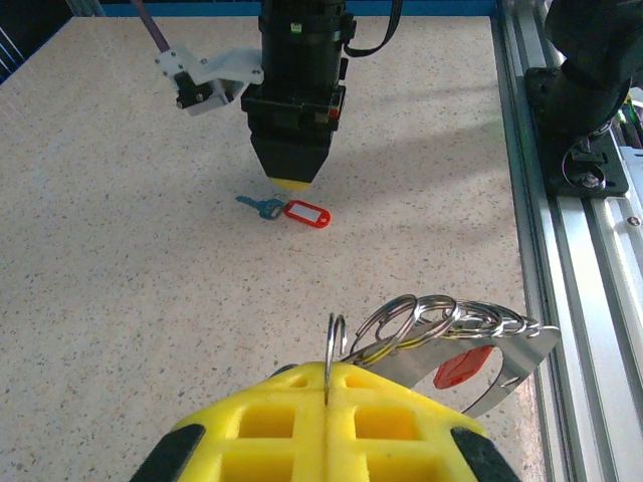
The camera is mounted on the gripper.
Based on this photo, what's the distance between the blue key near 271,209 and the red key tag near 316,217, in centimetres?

4.8 cm

